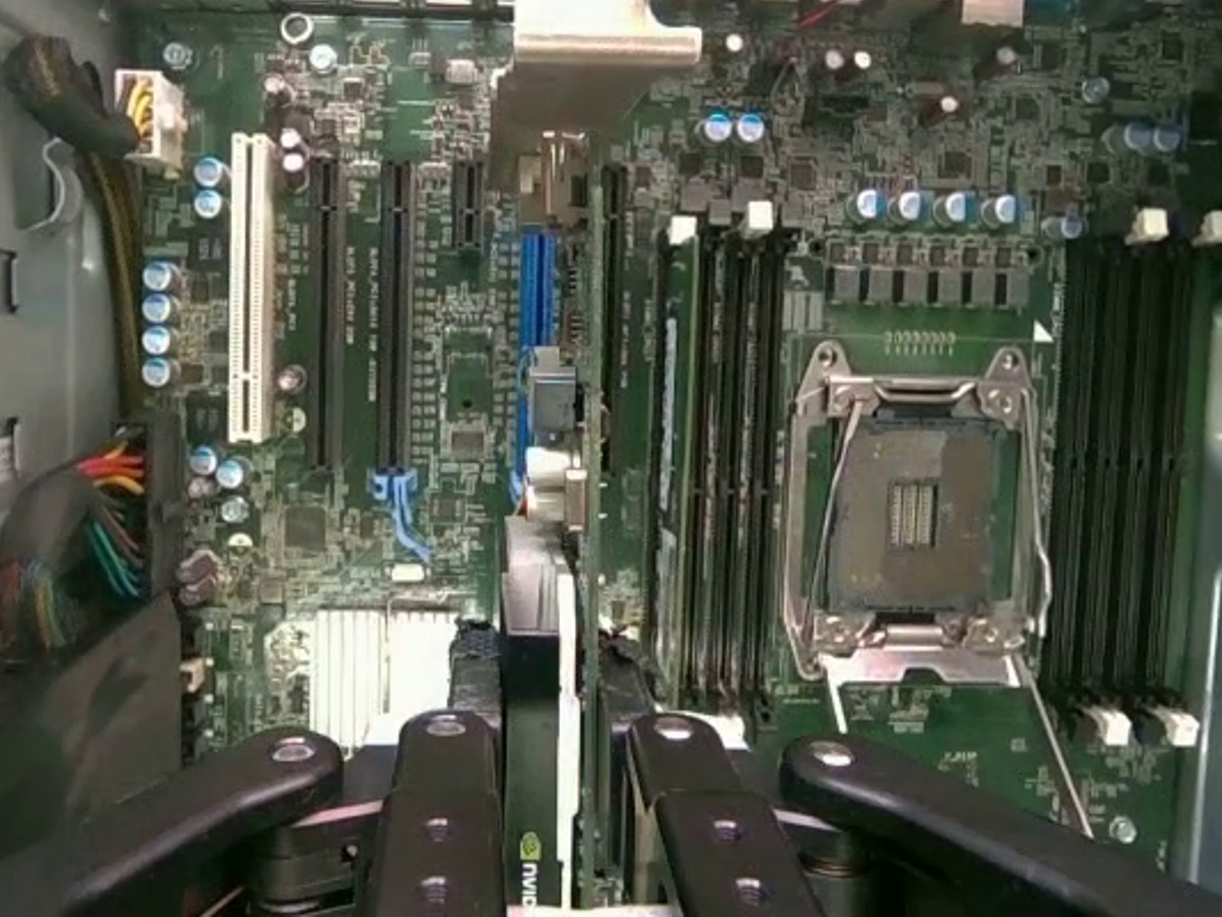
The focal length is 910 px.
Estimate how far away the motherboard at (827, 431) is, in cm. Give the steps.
Physical size ≈ 29.9 cm
Endpoints: (187, 425), (1187, 435)
Size in the image = √((1187 - 187)² + (435 - 425)²) = 1000 px
Distance from the camera = focal length · physical size / size in the image = 910 · 29.9 / 1000 = 27.2 cm
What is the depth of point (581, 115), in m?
0.131
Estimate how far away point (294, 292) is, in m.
0.263
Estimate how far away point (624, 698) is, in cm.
12.5
